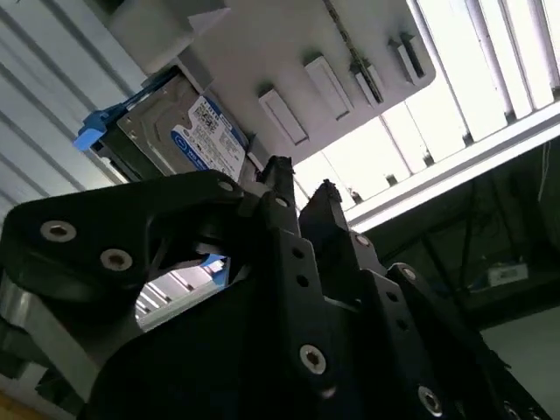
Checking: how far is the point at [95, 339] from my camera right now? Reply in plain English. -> The depth is 6.2 centimetres.
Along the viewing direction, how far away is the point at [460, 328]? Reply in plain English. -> The camera is 10.0 centimetres from the point at [460, 328].
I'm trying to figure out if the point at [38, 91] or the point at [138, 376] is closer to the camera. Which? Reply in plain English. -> The point at [138, 376] is in front.
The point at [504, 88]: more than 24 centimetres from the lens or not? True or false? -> true
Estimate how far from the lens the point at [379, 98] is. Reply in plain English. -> Close to 27.7 centimetres.
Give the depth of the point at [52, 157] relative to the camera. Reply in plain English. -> 35.1 centimetres from the camera.
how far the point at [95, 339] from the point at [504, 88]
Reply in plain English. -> Best guess: 36.2 centimetres.
